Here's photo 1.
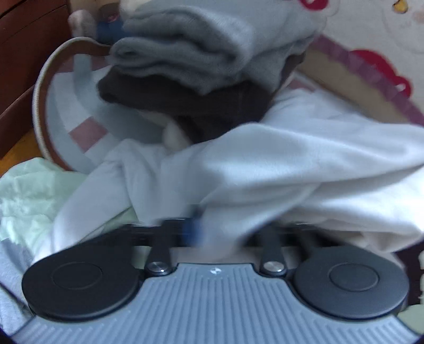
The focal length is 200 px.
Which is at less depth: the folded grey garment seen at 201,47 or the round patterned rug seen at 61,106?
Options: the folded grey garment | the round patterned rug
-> the folded grey garment
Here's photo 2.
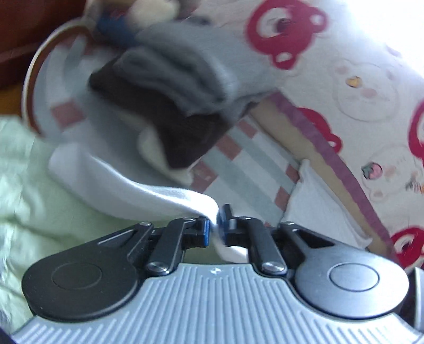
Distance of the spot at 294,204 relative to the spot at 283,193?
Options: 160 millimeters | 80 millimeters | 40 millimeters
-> 40 millimeters
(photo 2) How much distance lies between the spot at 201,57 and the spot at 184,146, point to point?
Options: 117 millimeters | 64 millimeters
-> 117 millimeters
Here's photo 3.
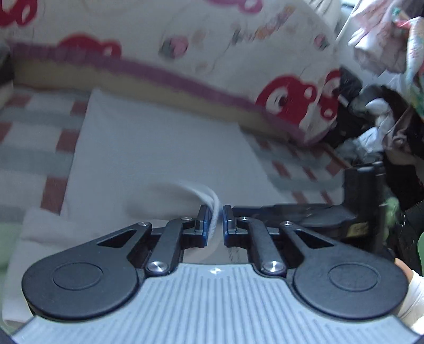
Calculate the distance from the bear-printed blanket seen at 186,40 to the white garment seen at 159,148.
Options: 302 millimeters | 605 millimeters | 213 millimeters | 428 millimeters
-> 302 millimeters
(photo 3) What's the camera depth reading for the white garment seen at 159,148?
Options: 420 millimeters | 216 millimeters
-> 420 millimeters
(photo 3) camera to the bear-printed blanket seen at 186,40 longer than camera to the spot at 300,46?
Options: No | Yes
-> No
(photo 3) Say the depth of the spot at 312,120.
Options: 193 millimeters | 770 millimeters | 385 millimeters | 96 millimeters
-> 770 millimeters
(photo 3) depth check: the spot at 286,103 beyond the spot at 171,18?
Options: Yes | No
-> Yes
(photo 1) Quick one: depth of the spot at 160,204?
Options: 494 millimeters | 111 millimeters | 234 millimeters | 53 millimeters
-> 234 millimeters
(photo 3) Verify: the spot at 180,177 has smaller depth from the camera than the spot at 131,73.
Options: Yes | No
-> Yes
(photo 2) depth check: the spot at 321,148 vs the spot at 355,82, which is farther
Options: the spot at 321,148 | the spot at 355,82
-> the spot at 321,148
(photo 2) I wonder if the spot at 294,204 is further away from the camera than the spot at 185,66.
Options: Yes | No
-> Yes
